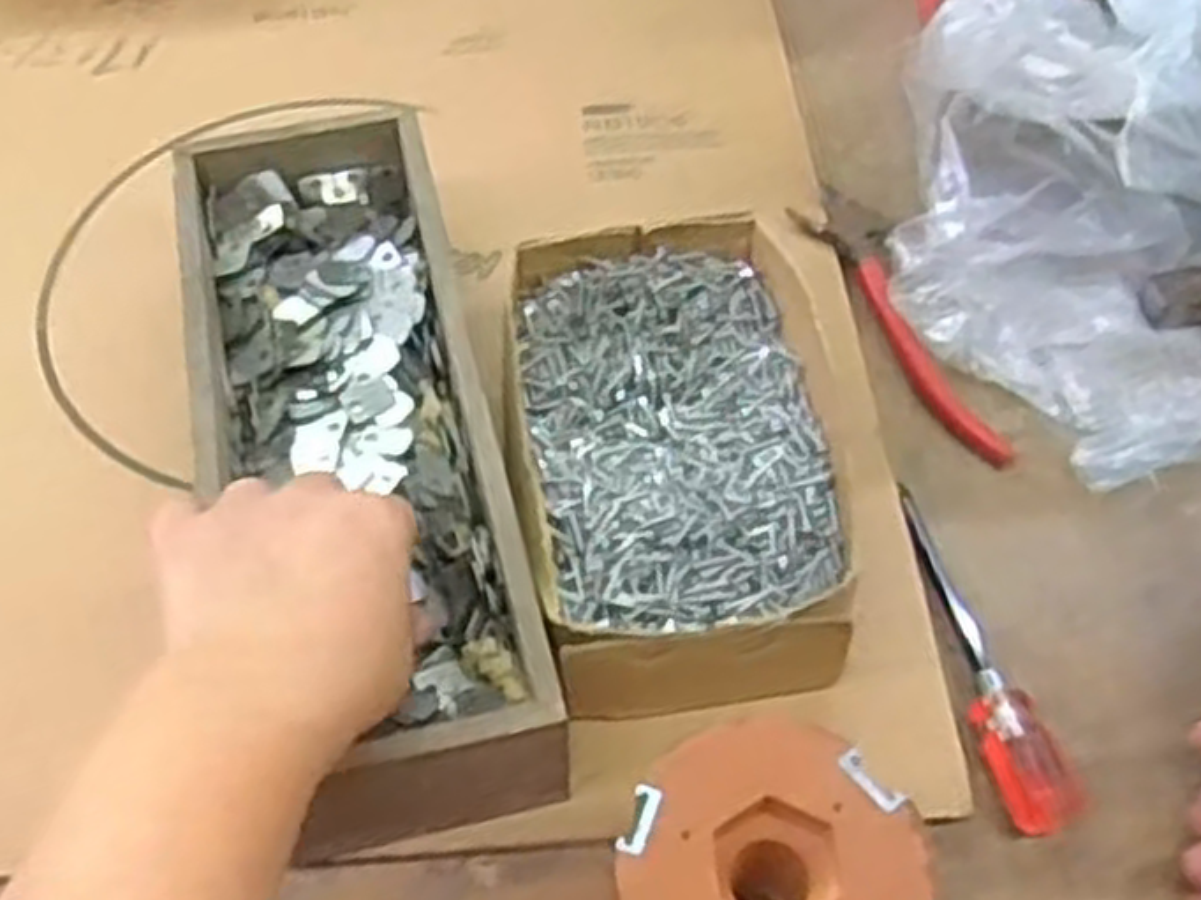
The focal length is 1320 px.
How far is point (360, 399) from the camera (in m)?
0.443
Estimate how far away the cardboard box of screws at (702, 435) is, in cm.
47.7
